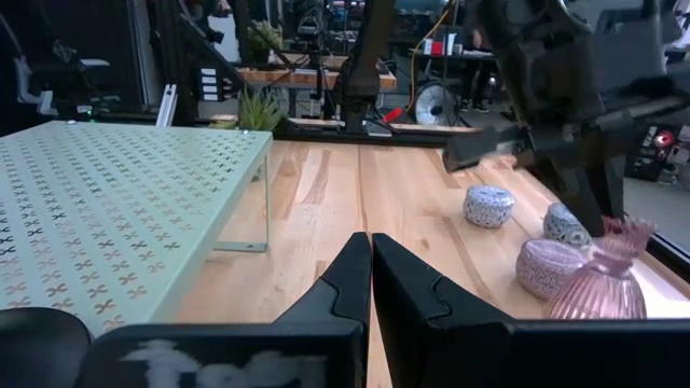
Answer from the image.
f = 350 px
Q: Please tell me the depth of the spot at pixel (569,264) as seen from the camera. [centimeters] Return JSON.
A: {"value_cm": 33}
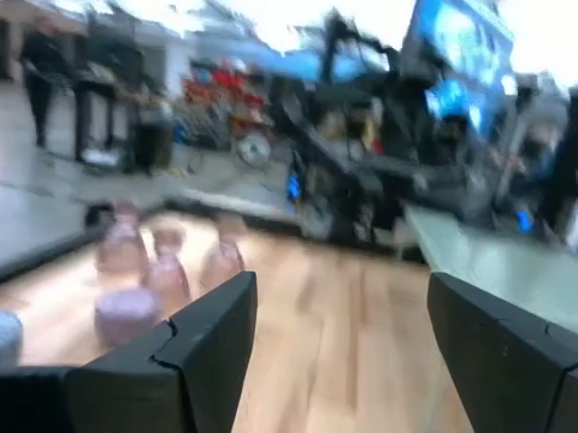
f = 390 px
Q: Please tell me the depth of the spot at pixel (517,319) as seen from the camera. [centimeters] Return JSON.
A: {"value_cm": 7}
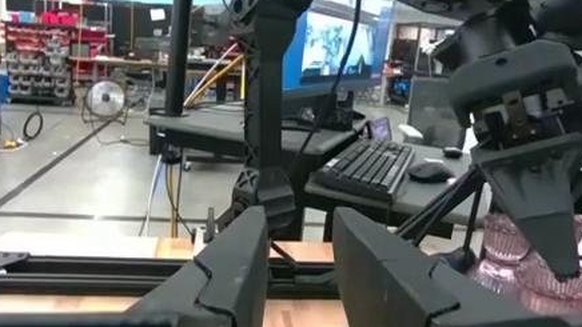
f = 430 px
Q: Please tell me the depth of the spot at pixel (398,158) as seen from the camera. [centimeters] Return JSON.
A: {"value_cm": 109}
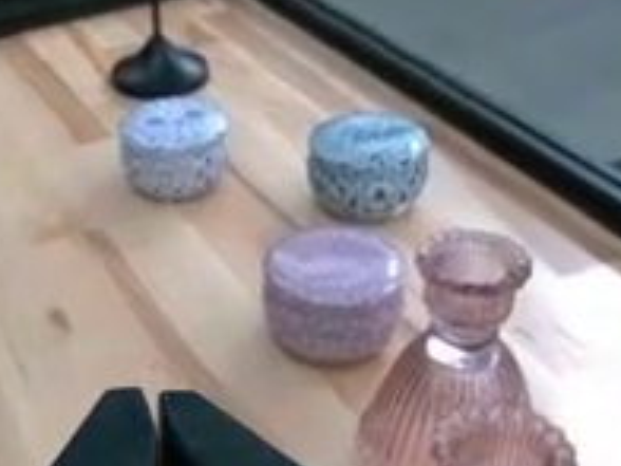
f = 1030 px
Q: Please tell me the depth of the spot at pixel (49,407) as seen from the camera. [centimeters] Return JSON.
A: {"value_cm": 44}
